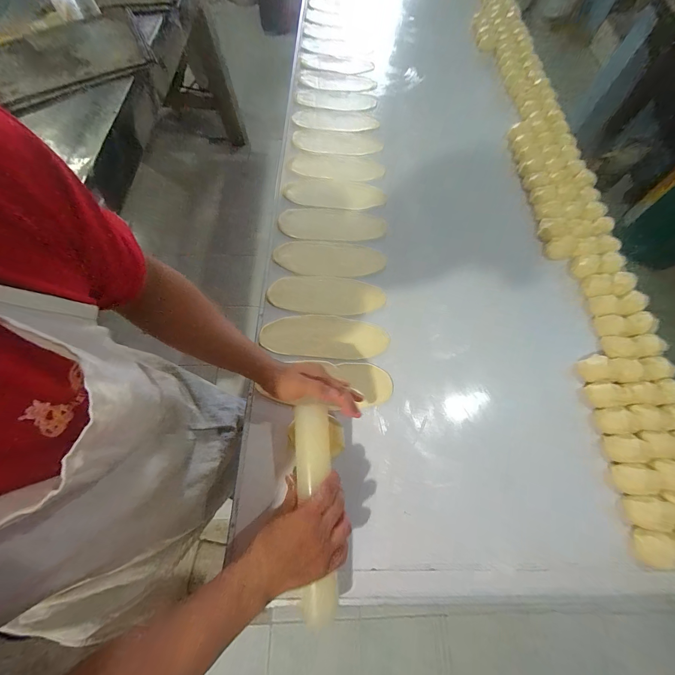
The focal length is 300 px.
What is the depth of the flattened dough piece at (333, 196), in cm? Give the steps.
Endpoints: (282, 191), (384, 198)
Physical span ≈ 24.4 cm
Apparent span = √((384 - 282)² + (198 - 191)²) = 102 px
Depth = focal length · physical span / apparent span = 300 · 24.4 / 102 = 71.8 cm
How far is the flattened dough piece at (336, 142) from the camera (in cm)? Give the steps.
Endpoints: (291, 141), (382, 145)
Physical span ≈ 24.0 cm
Apparent span = √((382 - 291)² + (145 - 141)²) = 91 px
Depth = focal length · physical span / apparent span = 300 · 24.0 / 91 = 79.1 cm
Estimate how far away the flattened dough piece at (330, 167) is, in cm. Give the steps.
Endpoints: (288, 165), (384, 170)
Physical span ≈ 24.2 cm
Apparent span = √((384 - 288)² + (170 - 165)²) = 96 px
Depth = focal length · physical span / apparent span = 300 · 24.2 / 96 = 75.6 cm
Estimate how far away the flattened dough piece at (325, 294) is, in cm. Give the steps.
Endpoints: (266, 293), (385, 299)
Physical span ≈ 24.1 cm
Apparent span = √((385 - 266)² + (299 - 293)²) = 119 px
Depth = focal length · physical span / apparent span = 300 · 24.1 / 119 = 60.8 cm
